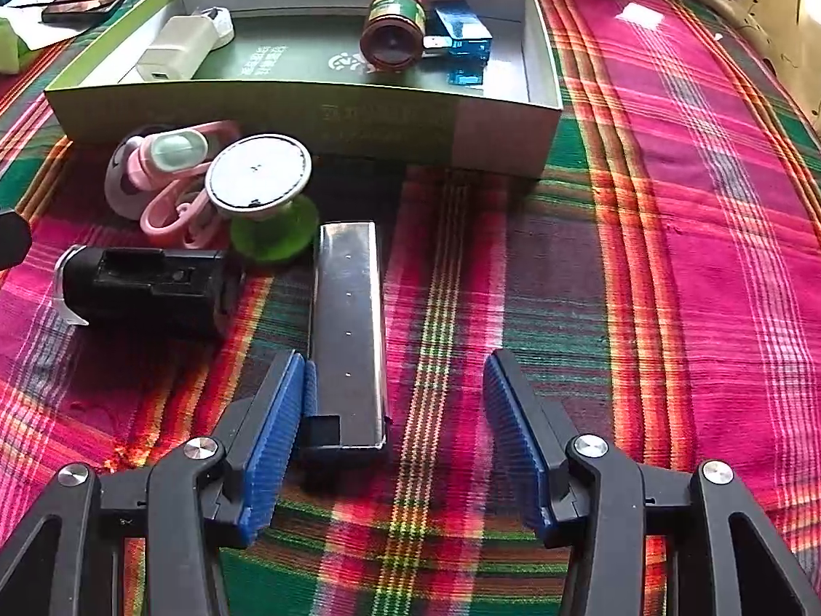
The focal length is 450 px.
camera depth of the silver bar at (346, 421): 109 mm.
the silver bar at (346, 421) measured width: 20 mm.
